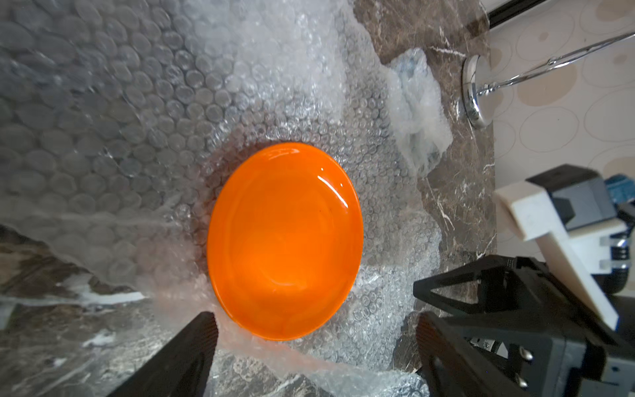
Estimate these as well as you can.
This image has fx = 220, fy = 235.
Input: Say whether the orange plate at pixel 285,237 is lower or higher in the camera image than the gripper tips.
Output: higher
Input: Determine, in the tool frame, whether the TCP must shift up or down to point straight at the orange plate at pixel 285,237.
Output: down
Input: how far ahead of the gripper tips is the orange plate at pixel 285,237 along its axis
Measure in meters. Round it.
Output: 0.10 m
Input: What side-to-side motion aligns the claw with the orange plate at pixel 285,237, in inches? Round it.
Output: 1 in to the left
